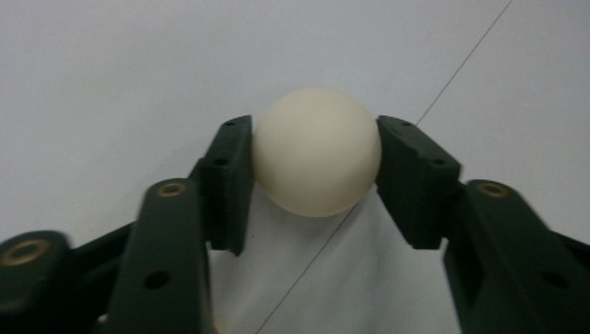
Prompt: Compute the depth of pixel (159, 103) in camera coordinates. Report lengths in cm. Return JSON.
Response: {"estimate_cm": 11.5}

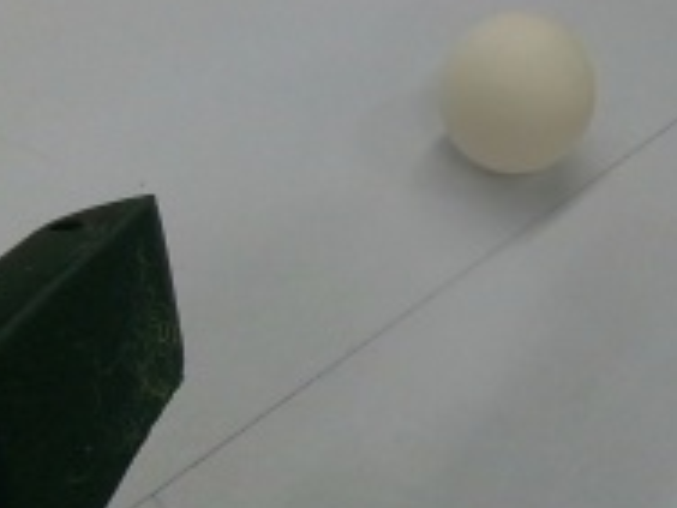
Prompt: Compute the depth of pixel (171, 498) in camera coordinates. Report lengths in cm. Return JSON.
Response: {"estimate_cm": 15.8}

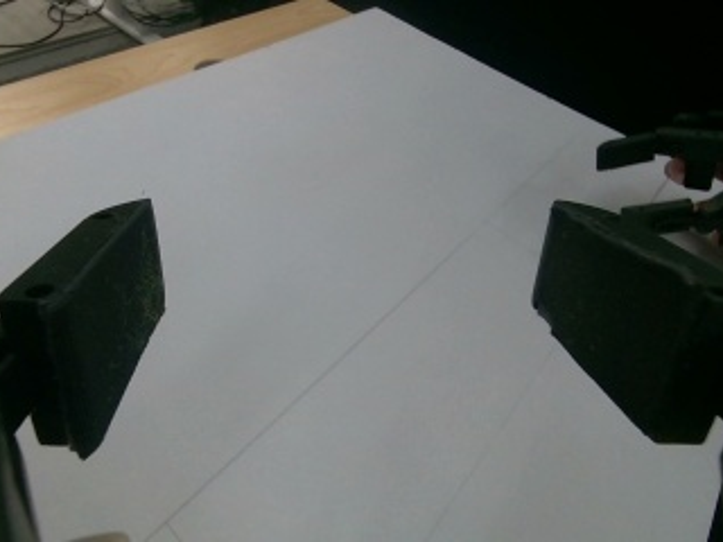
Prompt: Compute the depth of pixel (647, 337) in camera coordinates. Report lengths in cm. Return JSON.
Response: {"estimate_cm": 8.2}

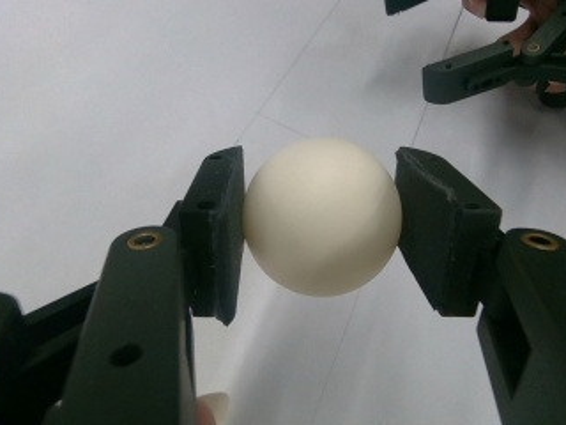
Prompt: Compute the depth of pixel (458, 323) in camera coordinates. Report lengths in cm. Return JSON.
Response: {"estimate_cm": 18.3}

